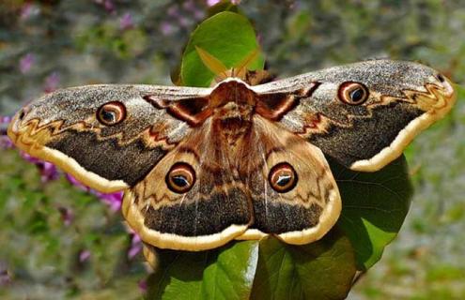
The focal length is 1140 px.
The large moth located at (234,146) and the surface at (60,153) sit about 55 mm from each other.
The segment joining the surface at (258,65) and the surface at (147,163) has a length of 55 mm.
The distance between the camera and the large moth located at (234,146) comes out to 342 mm.
